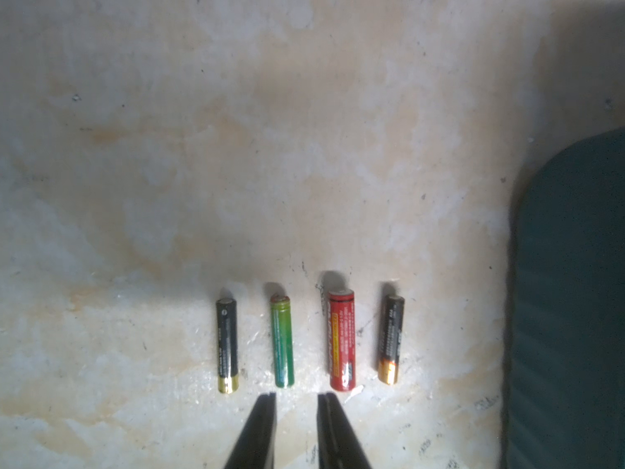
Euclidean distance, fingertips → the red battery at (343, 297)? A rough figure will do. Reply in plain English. Straight-line range from the fingertips to the red battery at (343, 297): 2 in.
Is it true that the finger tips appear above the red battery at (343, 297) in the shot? No.
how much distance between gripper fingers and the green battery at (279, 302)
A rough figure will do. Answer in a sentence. From the end effector fingertips to the green battery at (279, 302) it is 2 in.
